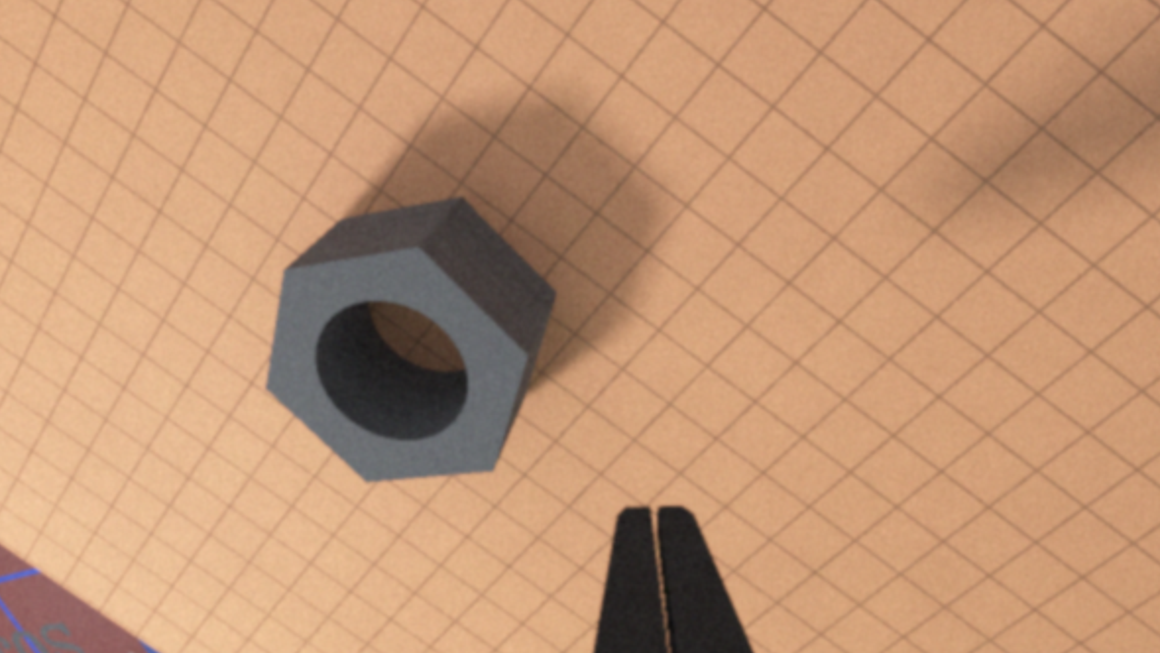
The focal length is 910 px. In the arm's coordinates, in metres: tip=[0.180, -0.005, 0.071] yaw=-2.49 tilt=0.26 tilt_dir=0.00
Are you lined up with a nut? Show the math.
Nut: pixel (386, 388)
Spot straight below the gripper: (679, 364)
Offset right in the image: about -0.048 m
Offset up in the image: about -0.004 m
Image right, in the arm's axes = (cos(yaw), sin(yaw)) = (cos(-2.49), sin(-2.49)) = (-0.795, -0.606)
Image up, in the arm's axes = (-sin(yaw), cos(yaw)) = (0.606, -0.795)
Move = offset right * image right + offset up * image up = -0.048 * (-0.795, -0.606) + (-0.004) * (0.606, -0.795) = (0.036, 0.032) m
Goal = tip + move = (0.180, -0.005) + (0.036, 0.032) = (0.216, 0.027) m
Distance to move = sqrt(0.036^2 + 0.032^2) = 0.048 m
Lined up (within 0.02 m)? 0.048 >= 0.02, so no
